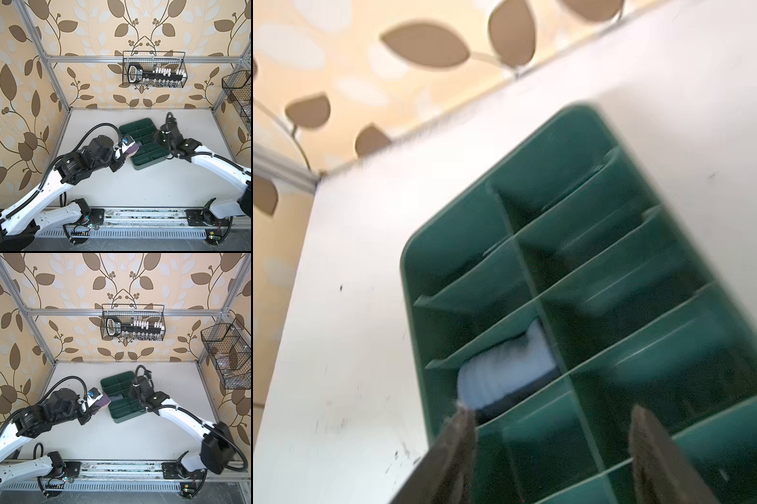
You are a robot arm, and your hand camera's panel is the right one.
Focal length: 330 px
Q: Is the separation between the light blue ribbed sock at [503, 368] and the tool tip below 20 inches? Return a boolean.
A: true
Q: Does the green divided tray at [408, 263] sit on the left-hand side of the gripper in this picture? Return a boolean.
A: true
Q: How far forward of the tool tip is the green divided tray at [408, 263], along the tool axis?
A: 235 millimeters
